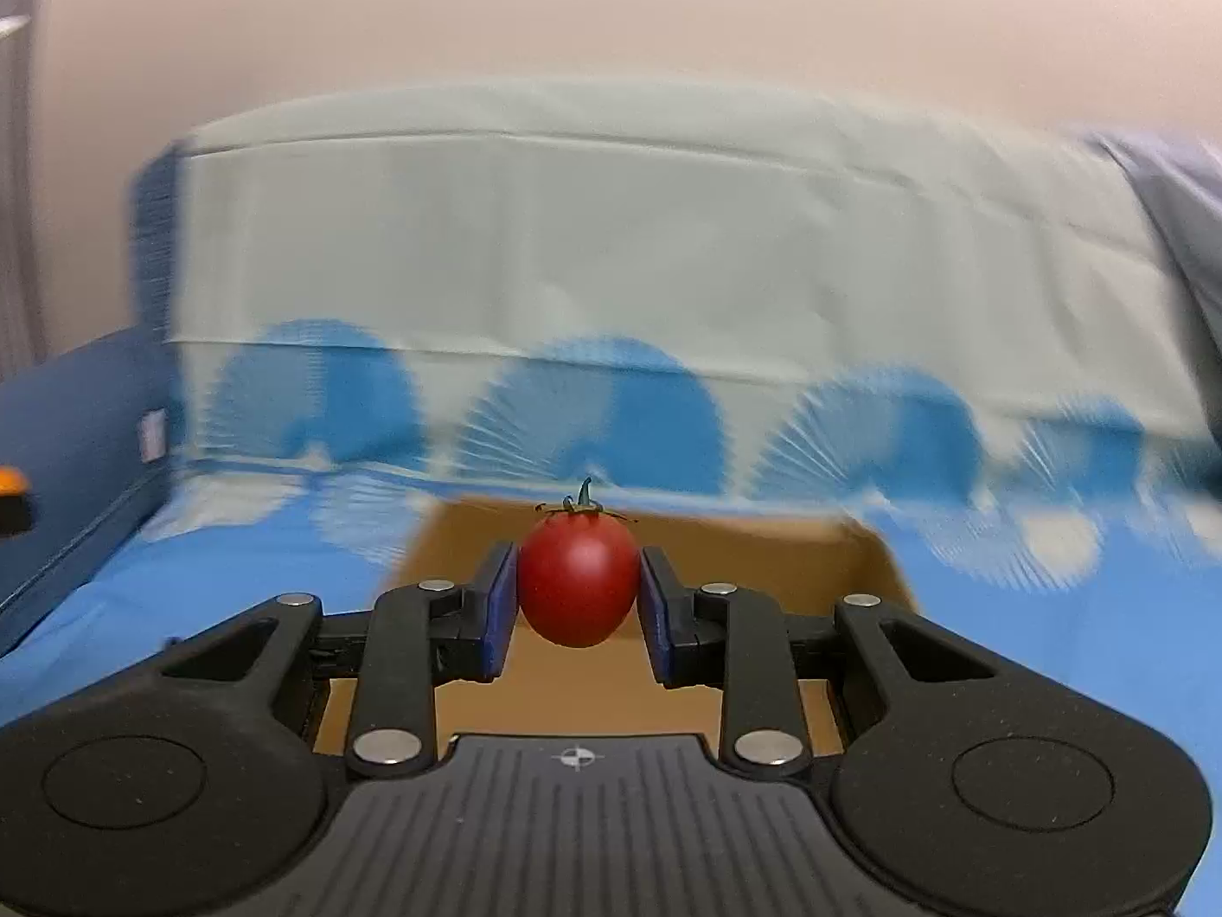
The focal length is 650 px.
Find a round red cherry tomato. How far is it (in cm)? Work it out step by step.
Pixel: (578, 562)
Endpoints: (527, 619), (628, 530)
Span in pixels = √((628 − 527)² + (619 − 530)²) = 135 px
Actual span ≈ 2.7 cm
Depth = focal length × actual span / span in pixels = 650 × 2.7 / 135 = 13.0 cm
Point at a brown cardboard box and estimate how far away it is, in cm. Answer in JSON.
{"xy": [809, 562], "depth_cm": 38.5}
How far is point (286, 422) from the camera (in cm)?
64.6
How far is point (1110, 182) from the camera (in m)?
0.565
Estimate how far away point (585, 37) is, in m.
0.688
